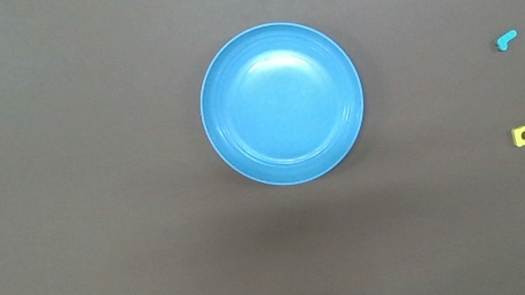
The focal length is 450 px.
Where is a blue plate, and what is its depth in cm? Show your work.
Position in the image: (282, 88)
Edges: (201, 103), (362, 103)
Size in the image = 362 - 201 = 161 px
Real size ≈ 19.5 cm
Distance from the camera = focal length × real size / size in the image = 450 × 19.5 / 161 = 54.5 cm
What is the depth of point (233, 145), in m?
0.555
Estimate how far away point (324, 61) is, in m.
0.541
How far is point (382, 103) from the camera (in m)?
0.558
